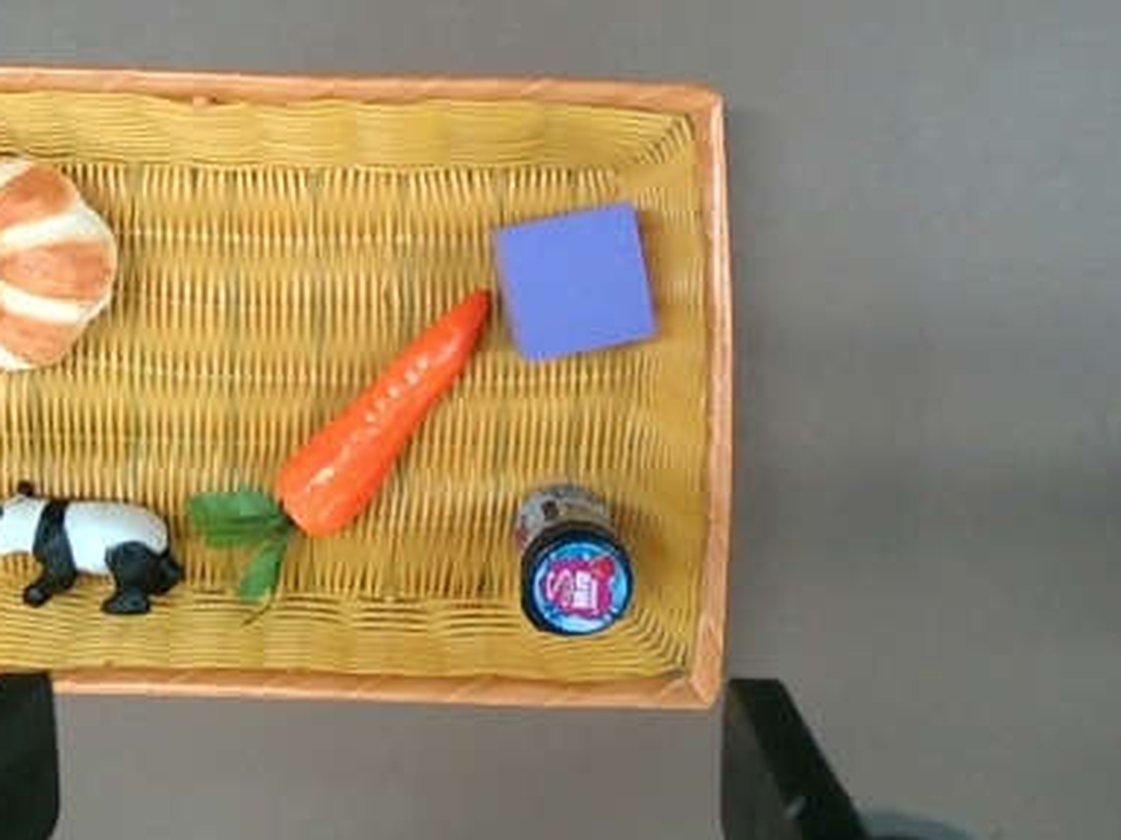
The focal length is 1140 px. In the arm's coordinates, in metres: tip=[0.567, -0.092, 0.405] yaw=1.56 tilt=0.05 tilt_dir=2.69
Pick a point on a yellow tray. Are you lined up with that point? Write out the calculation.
Yellow tray: at (279, 95)
Going straight down, the gripper lands at: (424, 410)
Offset right in the image ≈ -0.061 m
Offset up in the image ≈ 0.145 m
Image right, in the arm's axes = (cos(yaw), sin(yaw)) = (cos(1.56), sin(1.56)) = (0.011, 1.000)
Image up, in the arm's axes = (-sin(yaw), cos(yaw)) = (-1.000, 0.011)
Move = offset right × image right + offset up × image up = -0.061 × (0.011, 1.000) + 0.145 × (-1.000, 0.011) = (-0.146, -0.059) m
New position = tip + move = (0.567, -0.092) + (-0.146, -0.059) = (0.421, -0.151) m
Length of the move = √((-0.146)² + (-0.059)²) = 0.157 m
Lined up (within 0.02 m)? 0.157 ≥ 0.02, so no
